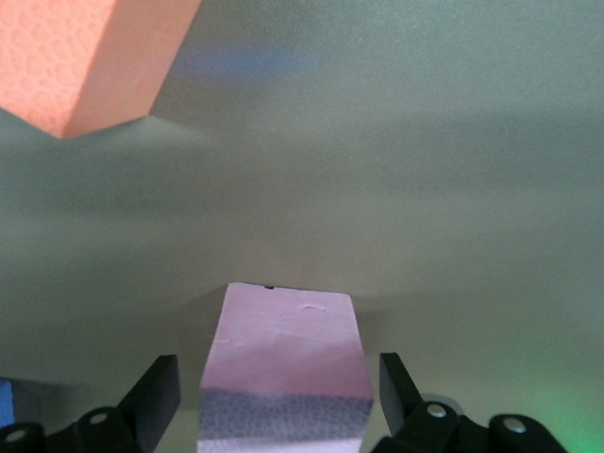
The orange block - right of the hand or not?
no
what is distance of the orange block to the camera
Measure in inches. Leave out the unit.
3.1
